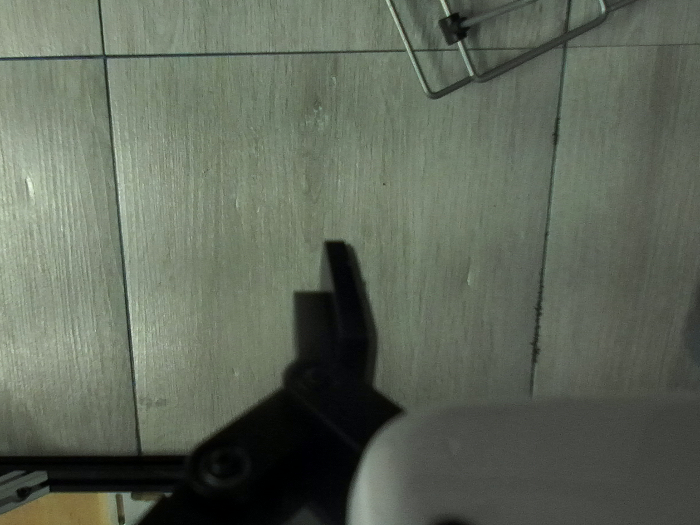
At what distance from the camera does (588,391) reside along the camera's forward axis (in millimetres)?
490

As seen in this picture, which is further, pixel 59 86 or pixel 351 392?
pixel 59 86

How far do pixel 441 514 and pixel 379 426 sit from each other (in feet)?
0.079

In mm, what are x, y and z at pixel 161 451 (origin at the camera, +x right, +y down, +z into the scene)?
(-154, 155, 474)

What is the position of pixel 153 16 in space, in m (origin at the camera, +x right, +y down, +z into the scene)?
(-0.131, -0.165, 0.386)

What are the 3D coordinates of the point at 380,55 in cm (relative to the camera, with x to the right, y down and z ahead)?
(1.9, -13.9, 40.7)

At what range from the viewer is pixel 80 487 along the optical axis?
45.7 cm

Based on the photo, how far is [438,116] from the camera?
0.422 m

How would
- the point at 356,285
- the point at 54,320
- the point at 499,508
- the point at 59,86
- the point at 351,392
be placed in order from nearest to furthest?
the point at 499,508
the point at 351,392
the point at 356,285
the point at 59,86
the point at 54,320

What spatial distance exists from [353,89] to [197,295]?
18.7 cm

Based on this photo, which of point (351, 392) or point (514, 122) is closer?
point (351, 392)

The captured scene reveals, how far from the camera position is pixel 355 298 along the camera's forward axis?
0.403ft

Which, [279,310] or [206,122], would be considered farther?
[279,310]

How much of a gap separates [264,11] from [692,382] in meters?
0.424

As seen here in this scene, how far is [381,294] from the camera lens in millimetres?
454

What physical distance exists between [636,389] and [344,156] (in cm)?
29.2

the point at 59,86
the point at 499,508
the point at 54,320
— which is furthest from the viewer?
the point at 54,320

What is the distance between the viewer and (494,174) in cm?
43.7

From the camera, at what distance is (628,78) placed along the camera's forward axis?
16.82 inches

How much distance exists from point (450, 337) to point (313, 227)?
0.135 meters

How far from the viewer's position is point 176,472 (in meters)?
0.470

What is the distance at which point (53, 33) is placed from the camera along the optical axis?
38.3 cm

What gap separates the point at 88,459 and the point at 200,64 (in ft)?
1.064
